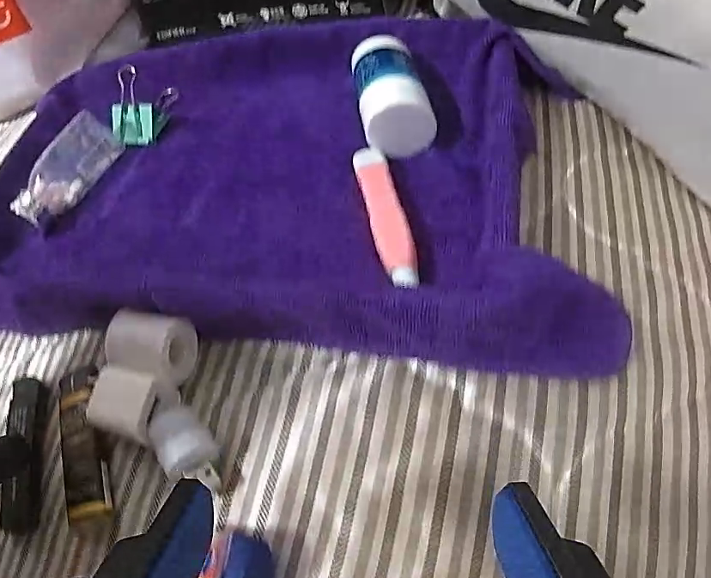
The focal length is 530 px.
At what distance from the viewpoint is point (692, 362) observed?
0.18m

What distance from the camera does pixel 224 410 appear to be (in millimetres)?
210

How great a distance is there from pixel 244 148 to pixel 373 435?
18.9 centimetres

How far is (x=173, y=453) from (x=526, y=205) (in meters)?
0.19

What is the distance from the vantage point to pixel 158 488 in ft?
0.64

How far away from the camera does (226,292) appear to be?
0.20 m

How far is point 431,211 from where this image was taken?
245 millimetres

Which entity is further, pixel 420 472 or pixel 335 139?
pixel 335 139

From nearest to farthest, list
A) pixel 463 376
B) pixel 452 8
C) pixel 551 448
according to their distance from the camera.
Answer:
pixel 551 448, pixel 463 376, pixel 452 8

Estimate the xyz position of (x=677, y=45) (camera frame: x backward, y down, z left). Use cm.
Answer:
(-18.6, -11.3, -14.2)

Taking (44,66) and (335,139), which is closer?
(335,139)

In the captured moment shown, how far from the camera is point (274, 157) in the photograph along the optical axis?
28.8 centimetres

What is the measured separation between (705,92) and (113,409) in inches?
11.28

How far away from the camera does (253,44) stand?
325 millimetres

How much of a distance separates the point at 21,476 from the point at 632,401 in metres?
0.27

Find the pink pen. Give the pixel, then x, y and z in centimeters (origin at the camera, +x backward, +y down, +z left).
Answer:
(386,217), at (-23.2, -3.2, -1.4)

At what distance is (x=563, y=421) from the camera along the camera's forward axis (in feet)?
0.59

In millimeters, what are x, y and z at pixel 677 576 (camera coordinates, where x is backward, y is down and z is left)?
(-139, 97, -114)
